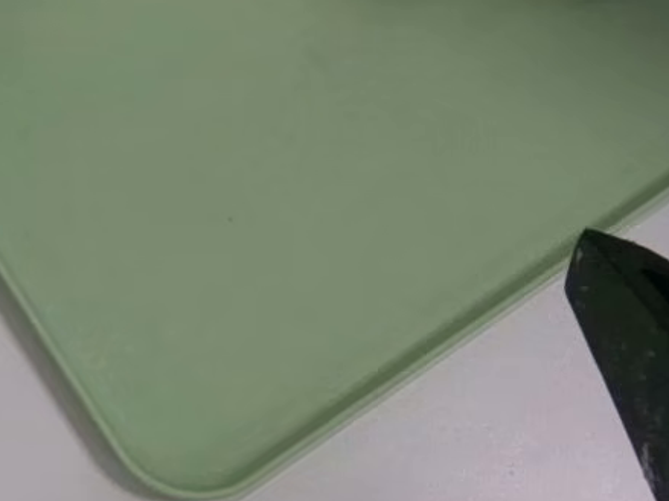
nearest pick (the spot at pixel (358, 31), the spot at pixel (95, 248)) ... the spot at pixel (95, 248)
